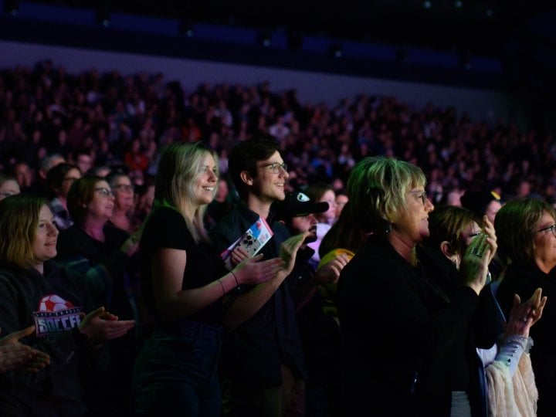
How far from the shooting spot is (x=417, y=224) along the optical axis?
2.37m

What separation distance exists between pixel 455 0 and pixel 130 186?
530 inches

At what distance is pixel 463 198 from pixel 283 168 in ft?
5.15

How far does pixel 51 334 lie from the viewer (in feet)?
8.13

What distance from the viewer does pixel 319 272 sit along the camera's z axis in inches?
117

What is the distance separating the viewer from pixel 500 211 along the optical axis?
126 inches

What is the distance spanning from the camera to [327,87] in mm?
16172

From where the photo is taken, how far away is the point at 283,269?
251cm

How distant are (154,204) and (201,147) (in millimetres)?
249

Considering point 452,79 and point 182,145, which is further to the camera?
point 452,79

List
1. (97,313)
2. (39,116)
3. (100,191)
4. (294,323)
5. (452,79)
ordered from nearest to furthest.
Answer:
(97,313) < (294,323) < (100,191) < (39,116) < (452,79)

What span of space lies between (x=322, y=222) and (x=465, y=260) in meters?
2.65

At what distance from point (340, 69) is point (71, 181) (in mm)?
12383

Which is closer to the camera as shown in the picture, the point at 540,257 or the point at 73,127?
the point at 540,257

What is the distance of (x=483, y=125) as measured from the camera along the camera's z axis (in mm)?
16547

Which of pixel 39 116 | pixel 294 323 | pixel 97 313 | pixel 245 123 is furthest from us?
pixel 245 123

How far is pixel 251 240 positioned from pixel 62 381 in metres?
0.75

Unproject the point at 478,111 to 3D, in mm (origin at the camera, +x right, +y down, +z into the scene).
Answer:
(4439, -2147, 17734)

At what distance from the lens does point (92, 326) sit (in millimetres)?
2307

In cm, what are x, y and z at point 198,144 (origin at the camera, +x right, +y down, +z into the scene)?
(-27, -22, 270)

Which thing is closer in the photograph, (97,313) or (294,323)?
(97,313)

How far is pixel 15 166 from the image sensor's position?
6.05m

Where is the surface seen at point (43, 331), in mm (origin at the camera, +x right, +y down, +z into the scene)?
(-723, 380, 2471)
